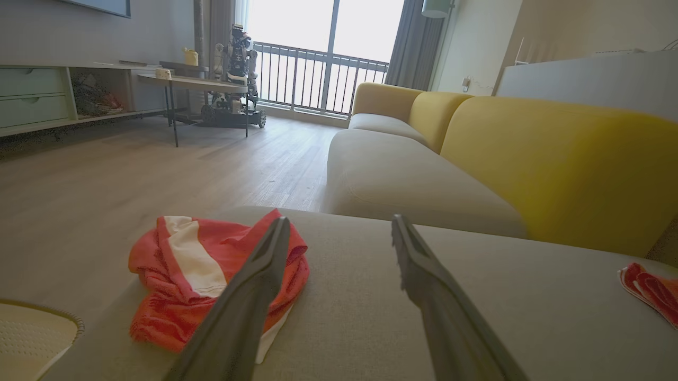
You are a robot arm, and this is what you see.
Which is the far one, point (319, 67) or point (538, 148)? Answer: Comparing point (319, 67) with point (538, 148), the object at greater depth is point (319, 67).
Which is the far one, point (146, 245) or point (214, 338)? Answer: Comparing point (146, 245) with point (214, 338), the object at greater depth is point (146, 245).
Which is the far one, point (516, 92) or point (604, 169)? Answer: Comparing point (516, 92) with point (604, 169), the object at greater depth is point (516, 92).
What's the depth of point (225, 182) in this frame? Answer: The distance between the camera and point (225, 182) comes out to 138.0 cm.
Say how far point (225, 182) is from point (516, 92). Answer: Measured in 3D, the distance from point (225, 182) to point (516, 92) is 165.4 cm.
